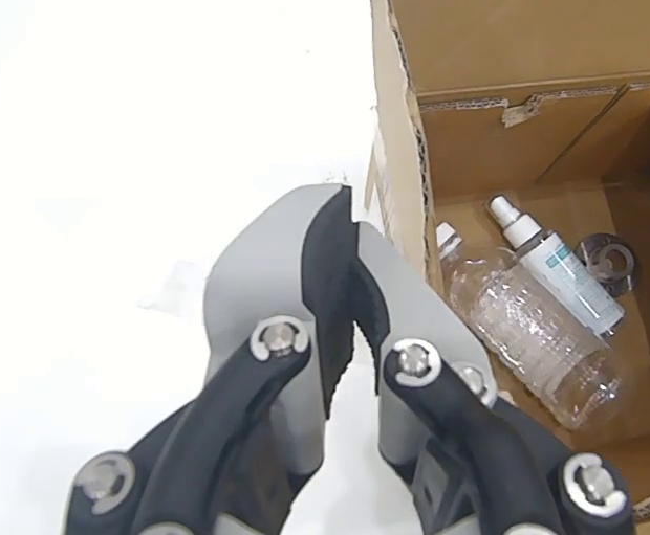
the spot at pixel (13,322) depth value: 41.2 cm
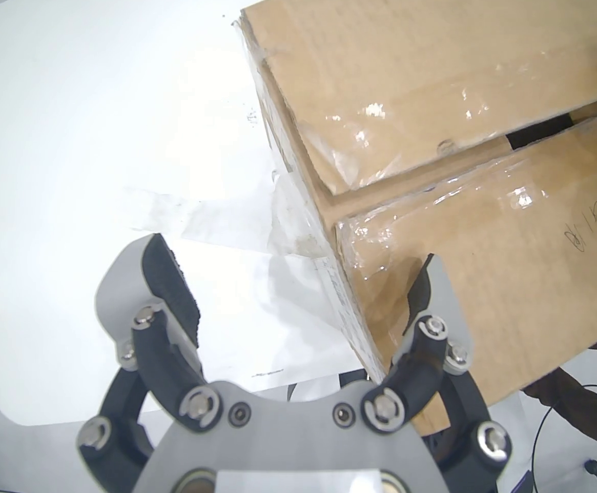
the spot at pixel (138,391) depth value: 7.8 cm
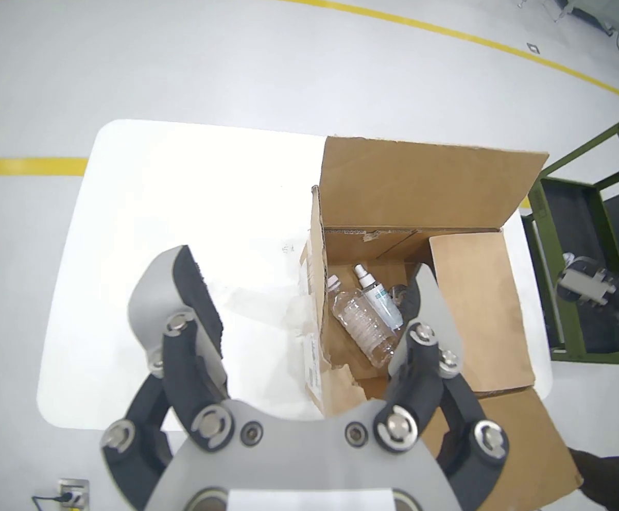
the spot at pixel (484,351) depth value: 33.1 cm
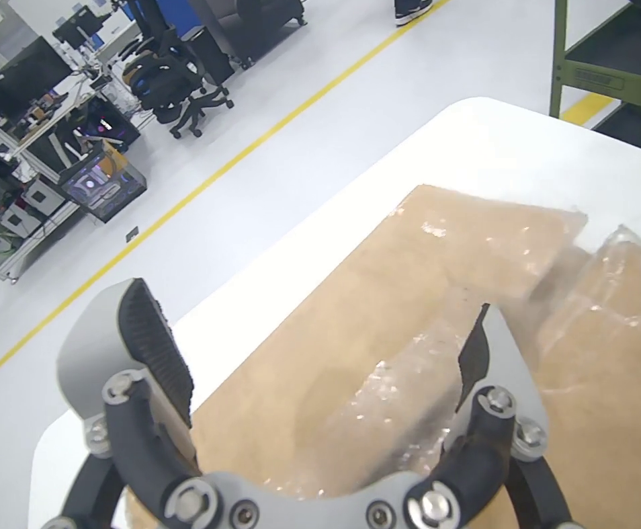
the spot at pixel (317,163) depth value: 173.0 cm
